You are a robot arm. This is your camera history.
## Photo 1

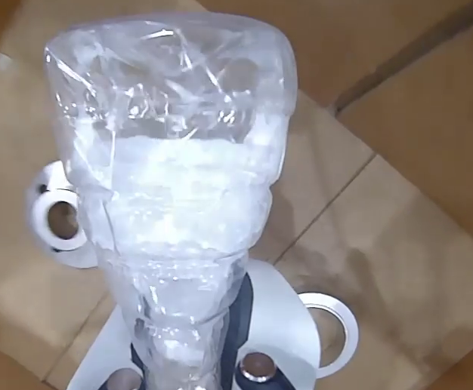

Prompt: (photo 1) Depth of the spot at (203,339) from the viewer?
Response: around 8.1 centimeters

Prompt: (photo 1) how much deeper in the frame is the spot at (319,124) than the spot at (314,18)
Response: around 6.7 centimeters

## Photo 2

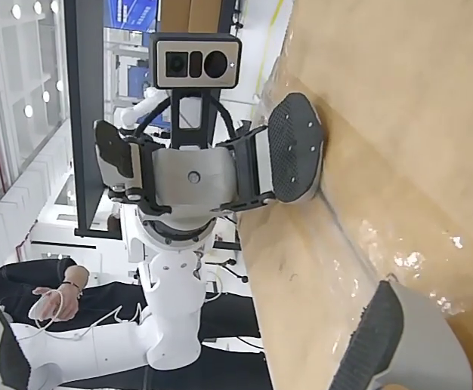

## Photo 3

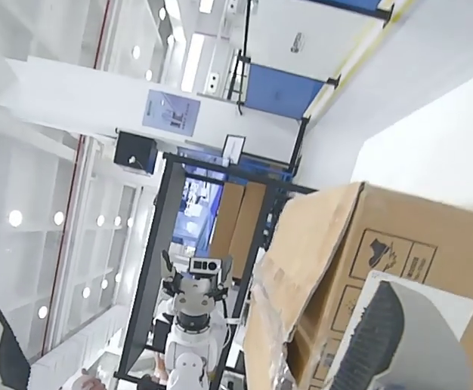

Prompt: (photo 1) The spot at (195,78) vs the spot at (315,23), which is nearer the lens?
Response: the spot at (195,78)

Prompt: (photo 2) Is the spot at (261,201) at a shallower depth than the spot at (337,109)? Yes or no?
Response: no

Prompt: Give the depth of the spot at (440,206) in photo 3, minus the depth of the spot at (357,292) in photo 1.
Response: 5.3 centimeters

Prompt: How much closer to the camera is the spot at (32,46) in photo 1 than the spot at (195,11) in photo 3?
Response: 678.7 centimeters

